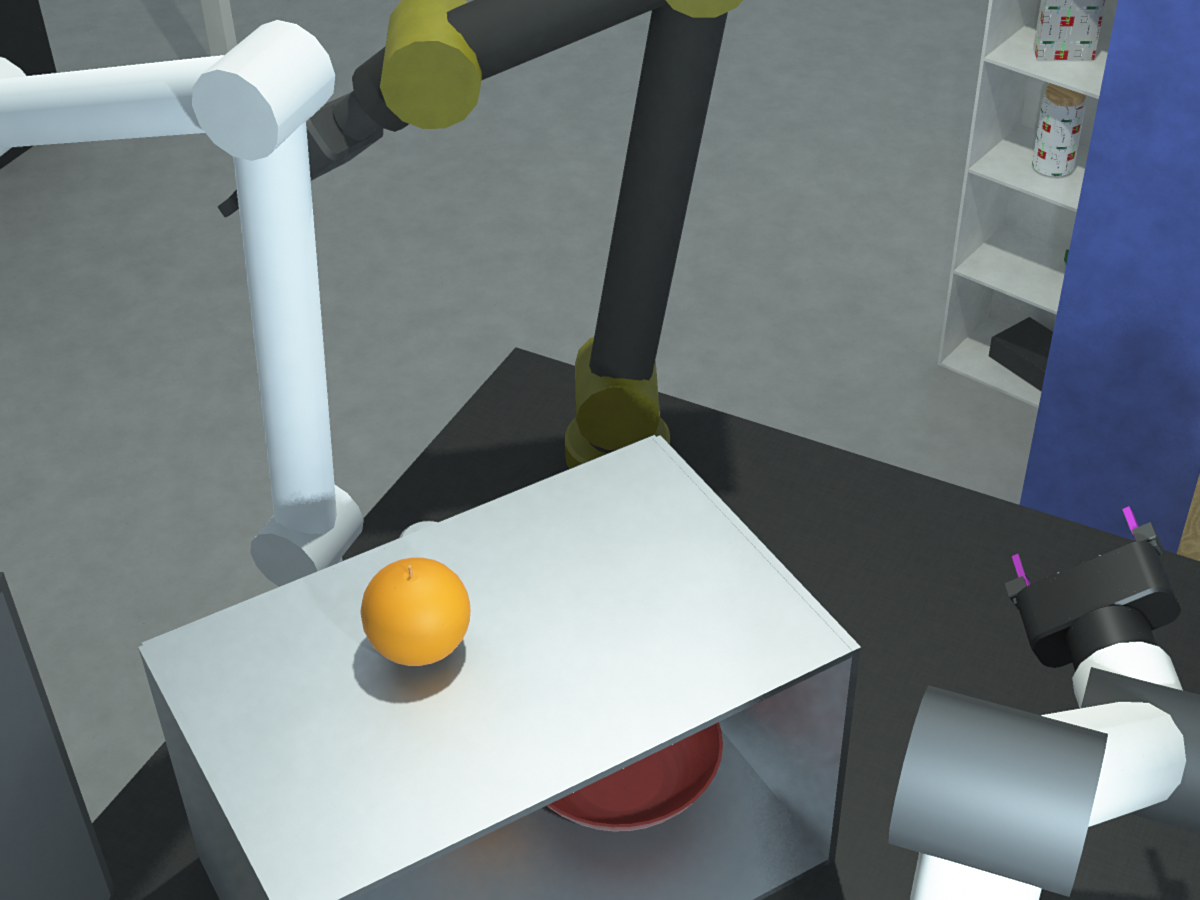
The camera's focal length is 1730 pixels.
[request] Say the depth of pixel x=907, y=343. Give it in meters.
[reply] approx. 3.26 m
[request] What's the depth to pixel x=358, y=374 (meters)?
[reply] approx. 3.22 m
[request] How far is pixel x=358, y=374 away from pixel x=787, y=734 (meters)?
[reply] approx. 1.88 m
[request] How far from the camera would you say pixel x=1105, y=657 is (meters)?
[reply] approx. 1.26 m
